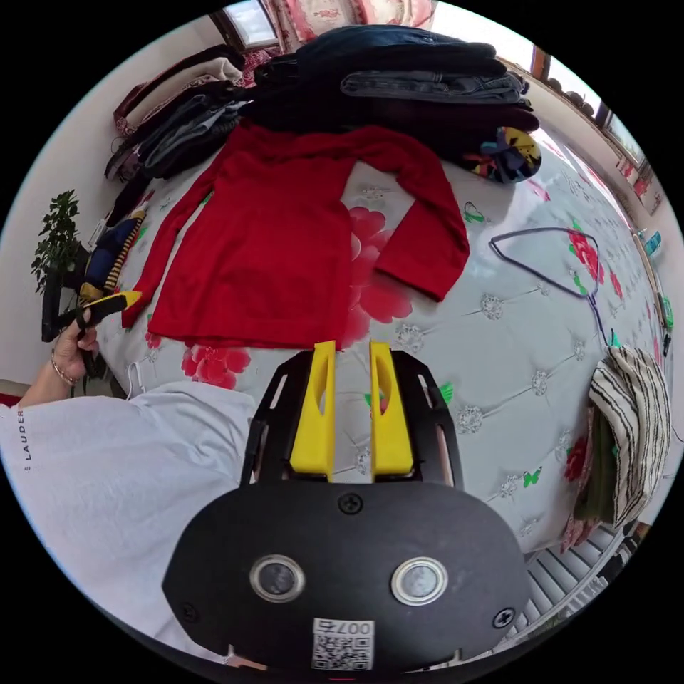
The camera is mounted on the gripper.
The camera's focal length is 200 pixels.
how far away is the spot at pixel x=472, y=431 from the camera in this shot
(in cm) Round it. approximately 18 cm
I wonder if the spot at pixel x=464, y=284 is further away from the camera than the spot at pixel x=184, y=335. no
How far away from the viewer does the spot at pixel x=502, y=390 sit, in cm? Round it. approximately 18 cm
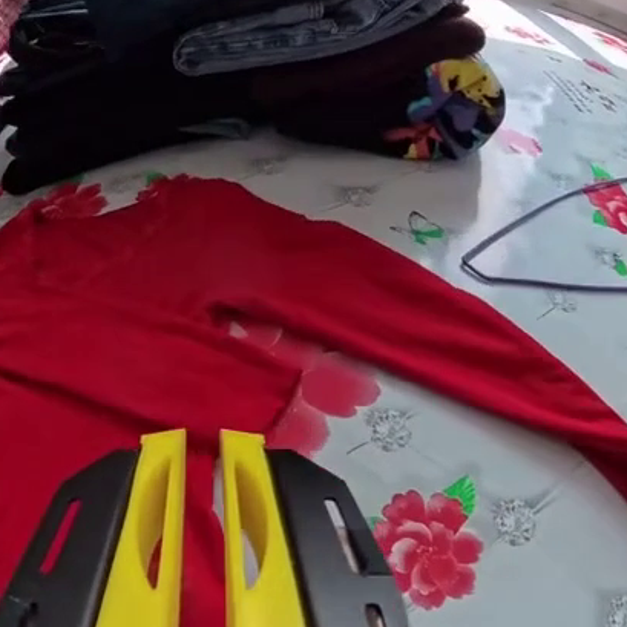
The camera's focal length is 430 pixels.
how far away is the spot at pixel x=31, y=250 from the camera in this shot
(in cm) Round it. approximately 44 cm
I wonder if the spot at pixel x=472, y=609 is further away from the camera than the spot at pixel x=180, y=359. no
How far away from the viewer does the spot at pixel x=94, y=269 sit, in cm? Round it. approximately 41 cm
